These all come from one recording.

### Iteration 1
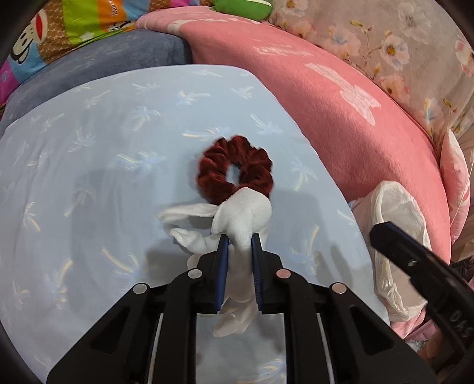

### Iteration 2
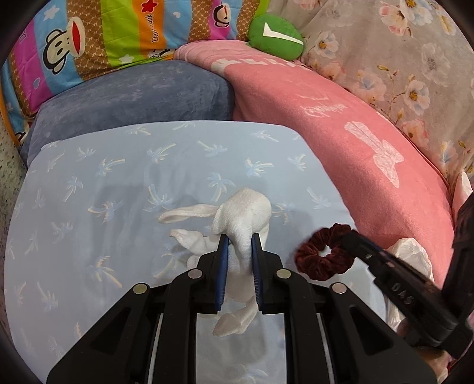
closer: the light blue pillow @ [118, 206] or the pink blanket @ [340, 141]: The light blue pillow.
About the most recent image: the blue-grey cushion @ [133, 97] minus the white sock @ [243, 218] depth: 0.278m.
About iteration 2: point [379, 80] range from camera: 0.594m.
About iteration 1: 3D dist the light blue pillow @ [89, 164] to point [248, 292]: 0.202m.
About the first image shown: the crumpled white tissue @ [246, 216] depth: 0.114m.
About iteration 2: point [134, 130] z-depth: 0.298m.
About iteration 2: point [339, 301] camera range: 0.055m.
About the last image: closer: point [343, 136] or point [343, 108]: Point [343, 136].
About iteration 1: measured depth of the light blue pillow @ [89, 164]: 0.146m.
